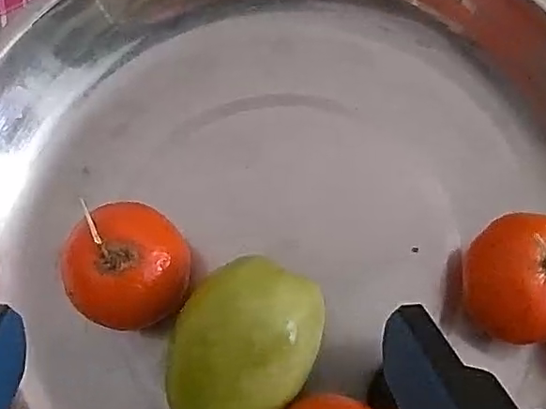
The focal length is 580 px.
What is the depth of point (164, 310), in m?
0.155
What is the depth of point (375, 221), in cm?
16.9
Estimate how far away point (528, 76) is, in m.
0.159
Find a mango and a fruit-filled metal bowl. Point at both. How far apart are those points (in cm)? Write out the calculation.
Mango: pixel (247, 336), depth ≈ 13.1 cm
Fruit-filled metal bowl: pixel (330, 90), depth ≈ 18.7 cm
Offset in the image plane ≈ 7.2 cm
Depth offset = 18.7 - 13.1 = 5.6 cm
Total distance = sqrt(offset in the image plane^2 + depth offset^2) = sqrt(7.2^2 + 5.6^2) = 9.1 cm
